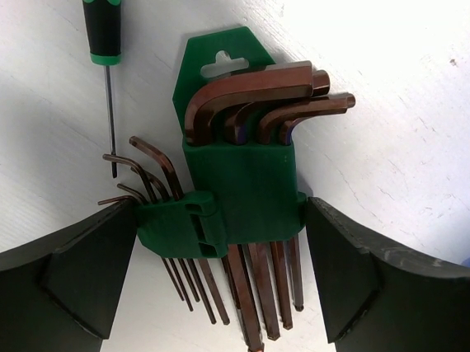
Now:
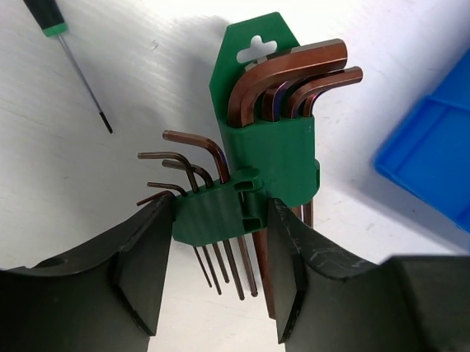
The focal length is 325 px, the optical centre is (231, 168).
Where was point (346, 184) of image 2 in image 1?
hidden
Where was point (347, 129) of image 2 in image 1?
[452, 228]
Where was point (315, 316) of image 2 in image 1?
on the gripper
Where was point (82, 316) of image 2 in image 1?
on the gripper
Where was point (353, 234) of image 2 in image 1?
hidden
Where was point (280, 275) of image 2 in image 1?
on the gripper
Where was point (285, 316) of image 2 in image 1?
on the gripper
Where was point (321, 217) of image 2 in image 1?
hidden
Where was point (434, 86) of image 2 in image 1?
out of view
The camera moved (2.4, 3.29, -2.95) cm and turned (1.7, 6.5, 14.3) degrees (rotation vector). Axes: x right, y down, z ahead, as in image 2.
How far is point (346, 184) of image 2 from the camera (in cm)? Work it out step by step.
In image 1: hidden, so can't triangulate
Depth ≈ 22.0 cm
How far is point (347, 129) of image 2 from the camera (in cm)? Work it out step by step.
In image 1: (452, 228)
Lens distortion: small
Corrected for the turn = (452, 228) rotated by (-1.7, -6.5, -14.3) degrees = (411, 185)
Shift in x = 411 − 347 = 64 px
Pixels from centre = 411 − 231 = 180 px
Depth = (focal length × move right − pixels from centre × move ahead) / shift = (325 × 2.4 − 180 × (-2.95)) / 64 = (780 − (-531)) / 64 = 1311 / 64 = 20.5 cm
